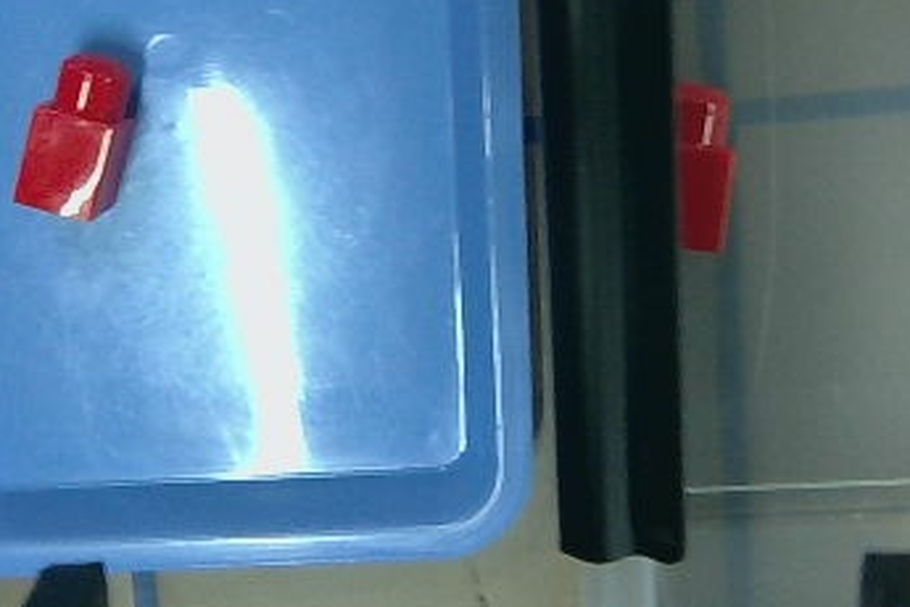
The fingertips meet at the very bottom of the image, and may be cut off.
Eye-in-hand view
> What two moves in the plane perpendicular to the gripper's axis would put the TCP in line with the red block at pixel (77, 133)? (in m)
0.12 m left, 0.03 m up
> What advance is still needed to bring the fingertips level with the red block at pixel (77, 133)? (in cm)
approximately 28 cm
